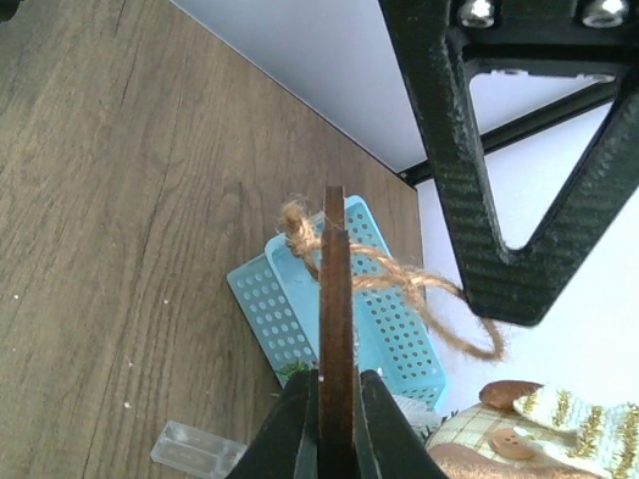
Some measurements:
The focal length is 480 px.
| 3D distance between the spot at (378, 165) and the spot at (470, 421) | 0.715 m |
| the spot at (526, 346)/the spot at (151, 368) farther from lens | The spot at (526, 346) |
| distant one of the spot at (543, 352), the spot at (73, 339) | The spot at (543, 352) |
